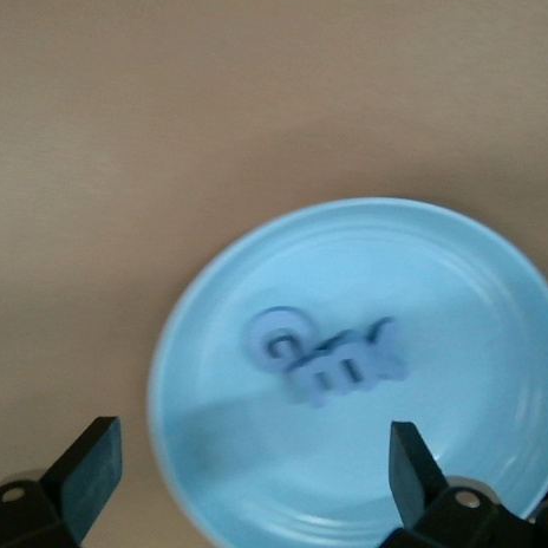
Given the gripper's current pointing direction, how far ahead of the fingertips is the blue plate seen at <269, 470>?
Ignoring sideways offset, the blue plate seen at <269, 470> is ahead of the fingertips along the tool axis by 7.0 centimeters.
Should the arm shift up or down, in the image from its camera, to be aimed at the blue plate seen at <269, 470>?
Going by the hand-eye camera, the hand must shift toward the blue plate seen at <269, 470> down.
